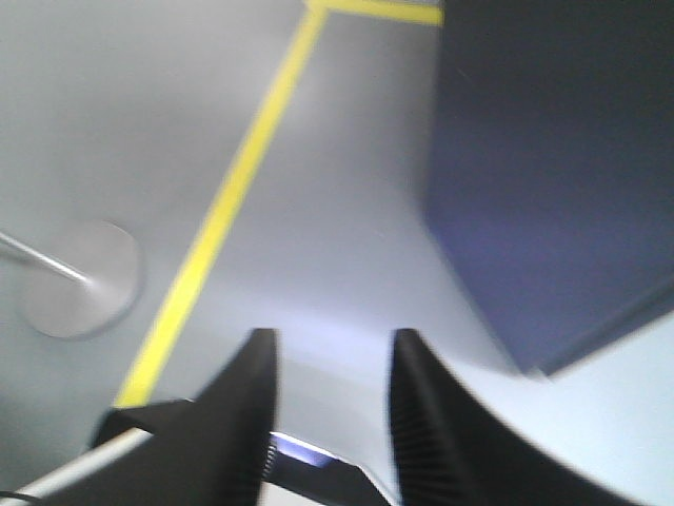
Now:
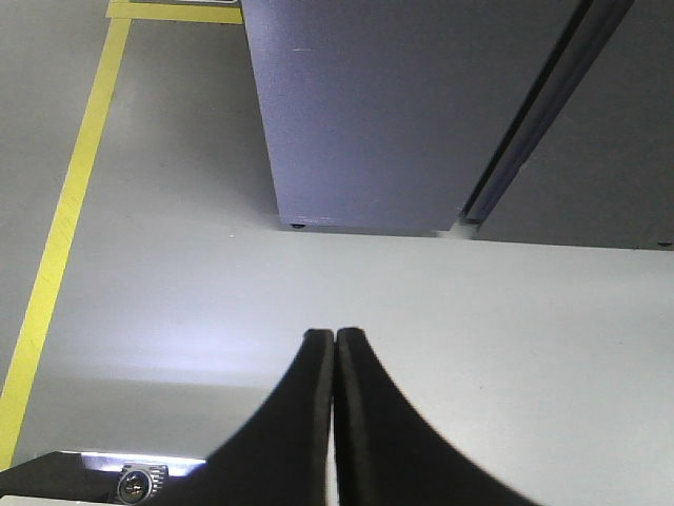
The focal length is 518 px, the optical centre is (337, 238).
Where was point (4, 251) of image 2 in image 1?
[181, 209]
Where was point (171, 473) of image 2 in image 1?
[279, 450]
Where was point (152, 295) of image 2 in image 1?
[296, 278]
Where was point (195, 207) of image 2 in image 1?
[351, 202]
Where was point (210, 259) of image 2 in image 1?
[355, 256]
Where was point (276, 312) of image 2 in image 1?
[409, 324]
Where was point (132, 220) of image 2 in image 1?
[292, 204]
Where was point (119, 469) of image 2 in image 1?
hidden
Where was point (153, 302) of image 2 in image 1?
[295, 284]
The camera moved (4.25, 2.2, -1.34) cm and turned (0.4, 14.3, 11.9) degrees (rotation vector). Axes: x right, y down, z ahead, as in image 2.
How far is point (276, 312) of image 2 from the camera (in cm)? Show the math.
In image 1: (409, 324)
Lens distortion: small
Corrected for the turn = (409, 324) rotated by (-0.4, -14.3, -11.9) degrees = (296, 324)
Disparity in x = 296 - 276 = 20 px
Pixels from centre = 296 - 337 = -41 px
Depth = (focal length * move right - pixels from centre * move ahead) / disparity = (518 * 4.25 - (-41) * (-1.34)) / 20 = (2201.5 - 54.94) / 20 = 2146.56 / 20 = 107.3 cm
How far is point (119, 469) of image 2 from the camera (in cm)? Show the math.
In image 1: hidden, so can't triangulate
Depth by eye: about 90.4 cm
